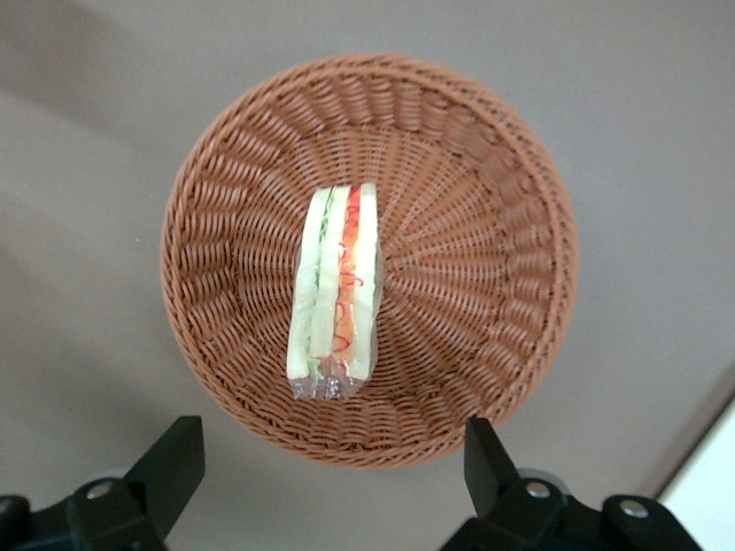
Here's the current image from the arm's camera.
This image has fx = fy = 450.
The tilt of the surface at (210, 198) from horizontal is 58°.
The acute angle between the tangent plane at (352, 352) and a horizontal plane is 30°.
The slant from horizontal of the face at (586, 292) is 0°.
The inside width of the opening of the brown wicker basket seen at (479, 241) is 275 millimeters.
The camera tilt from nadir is 8°.
